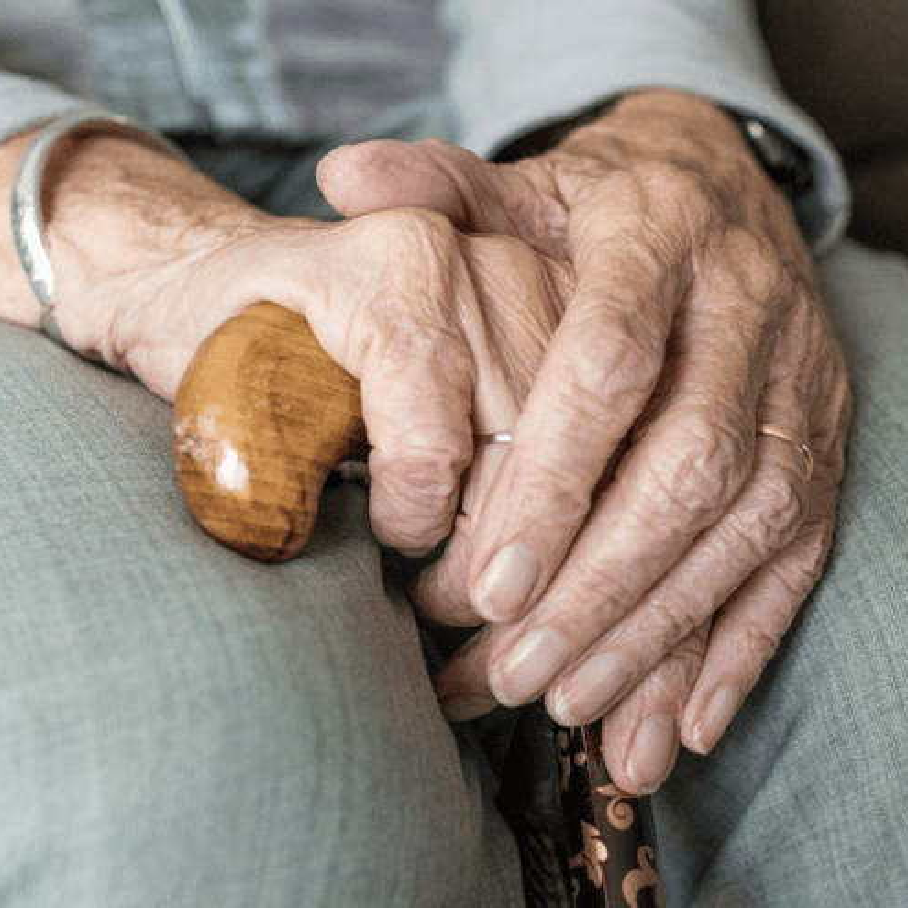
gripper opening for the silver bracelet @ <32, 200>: 6 centimetres
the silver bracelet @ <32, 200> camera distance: 40 centimetres
